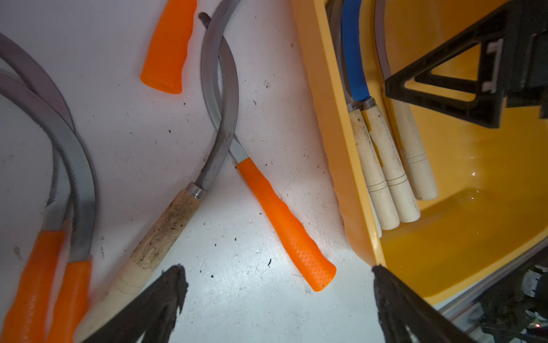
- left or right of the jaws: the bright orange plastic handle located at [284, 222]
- Right
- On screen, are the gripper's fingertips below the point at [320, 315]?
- No
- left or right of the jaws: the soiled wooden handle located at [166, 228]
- Left
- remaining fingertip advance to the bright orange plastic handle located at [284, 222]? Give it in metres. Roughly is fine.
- Approximately 0.08 metres
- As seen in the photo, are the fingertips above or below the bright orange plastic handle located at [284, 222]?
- Below
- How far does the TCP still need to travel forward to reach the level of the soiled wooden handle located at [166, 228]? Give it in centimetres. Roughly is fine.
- Approximately 6 centimetres
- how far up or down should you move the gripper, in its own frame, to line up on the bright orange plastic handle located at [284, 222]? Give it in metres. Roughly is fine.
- Down: 0.04 metres
